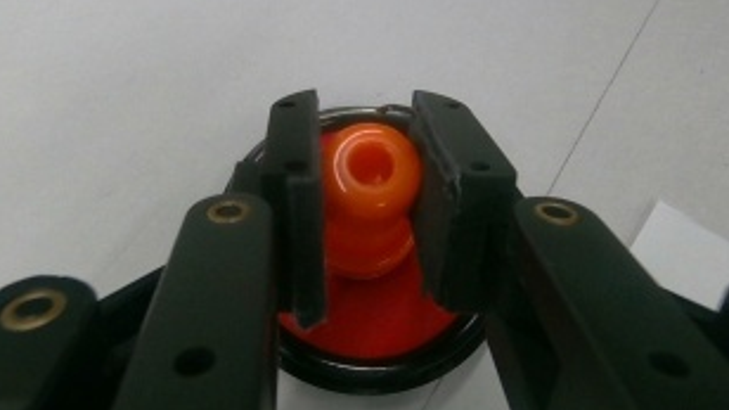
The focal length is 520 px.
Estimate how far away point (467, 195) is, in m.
0.077
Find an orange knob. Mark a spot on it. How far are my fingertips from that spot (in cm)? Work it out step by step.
Where the fingertips would meet: pixel (351, 165), depth ≈ 10.8 cm
Orange knob: pixel (368, 155), depth ≈ 10.0 cm
Forward = object depth − fingertip depth = 10.0 − 10.8 = -0.8 cm
Right of the fingertips ≈ 0.3 cm
Down from the fingertips ≈ -0.2 cm
Distance = √(forward² + right² + down²) = √((-0.8)² + 0.3² + (-0.2)²) = 0.9 cm
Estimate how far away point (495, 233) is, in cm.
7.8
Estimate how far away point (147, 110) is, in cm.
14.5
